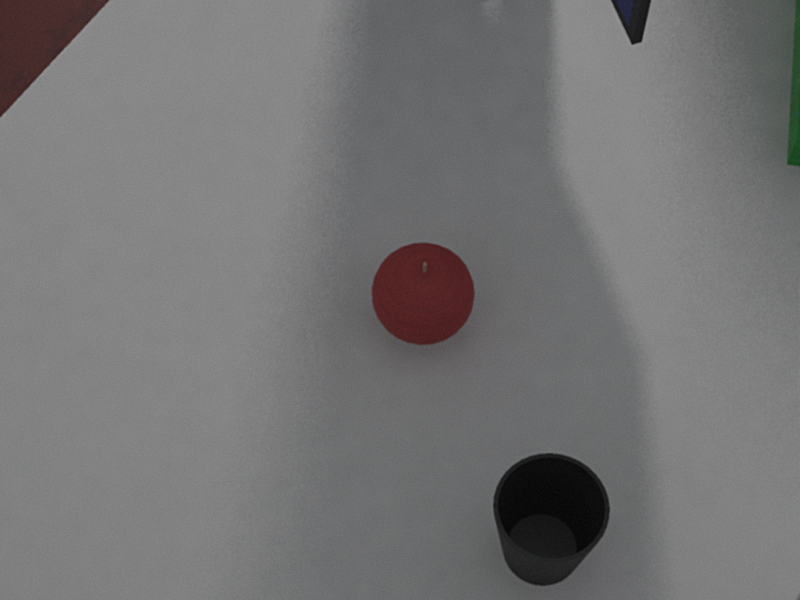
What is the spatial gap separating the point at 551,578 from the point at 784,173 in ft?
1.272

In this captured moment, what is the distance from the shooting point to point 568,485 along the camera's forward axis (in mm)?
1270

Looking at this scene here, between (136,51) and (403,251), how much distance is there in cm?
30.4

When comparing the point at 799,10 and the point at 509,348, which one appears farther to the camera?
the point at 799,10

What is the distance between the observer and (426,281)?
1320 millimetres

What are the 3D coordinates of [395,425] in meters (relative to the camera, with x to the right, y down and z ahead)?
(-0.003, 0.089, 1.343)

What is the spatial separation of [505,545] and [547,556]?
0.216 feet

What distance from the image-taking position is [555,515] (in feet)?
4.284

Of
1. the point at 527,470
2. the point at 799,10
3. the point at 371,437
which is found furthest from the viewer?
the point at 799,10

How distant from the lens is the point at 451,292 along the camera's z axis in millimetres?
1323

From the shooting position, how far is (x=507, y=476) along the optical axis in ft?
4.073

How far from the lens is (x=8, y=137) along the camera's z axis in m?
1.449

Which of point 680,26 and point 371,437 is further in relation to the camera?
point 680,26

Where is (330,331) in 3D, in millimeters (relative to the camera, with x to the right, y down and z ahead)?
(-51, 23, 1377)

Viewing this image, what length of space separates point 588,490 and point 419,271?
196 mm

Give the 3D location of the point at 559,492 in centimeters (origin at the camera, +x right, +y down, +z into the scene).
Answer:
(10.8, 13.1, 128.1)

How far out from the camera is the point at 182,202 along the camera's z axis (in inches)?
56.10

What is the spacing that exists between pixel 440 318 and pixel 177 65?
1.065ft

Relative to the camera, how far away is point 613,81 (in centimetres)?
148.3

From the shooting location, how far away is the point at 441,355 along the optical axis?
1.369 m

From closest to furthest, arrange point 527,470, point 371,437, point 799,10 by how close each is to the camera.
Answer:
point 527,470 < point 371,437 < point 799,10

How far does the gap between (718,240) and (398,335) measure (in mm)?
262
